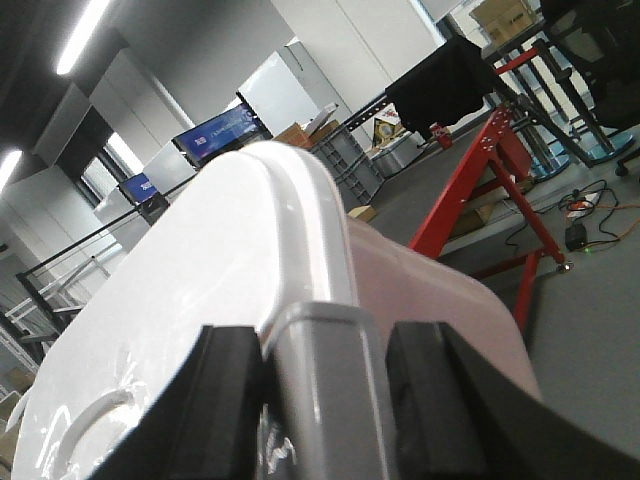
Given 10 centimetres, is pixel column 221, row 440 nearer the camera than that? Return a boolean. True
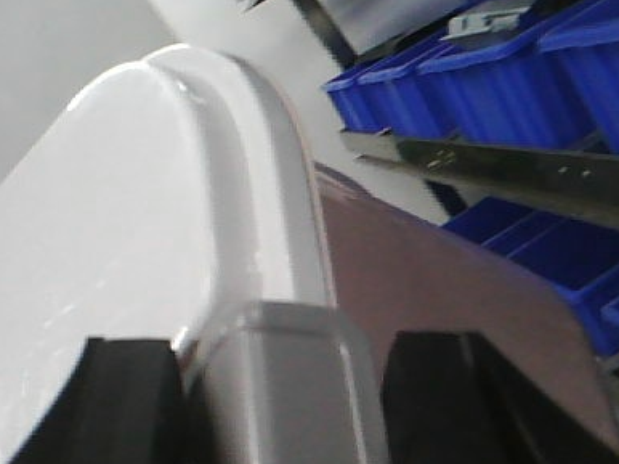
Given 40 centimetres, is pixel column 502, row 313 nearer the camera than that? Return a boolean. True
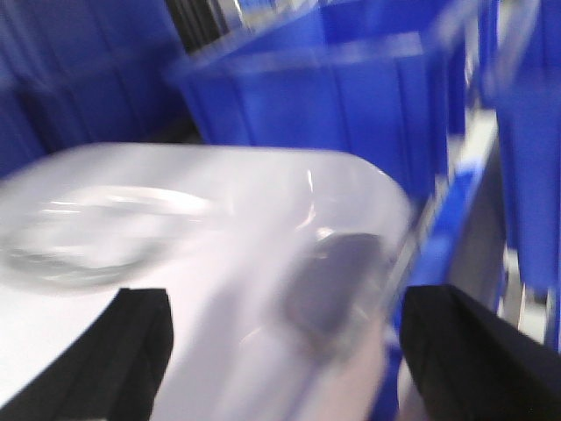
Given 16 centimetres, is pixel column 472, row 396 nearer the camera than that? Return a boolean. True
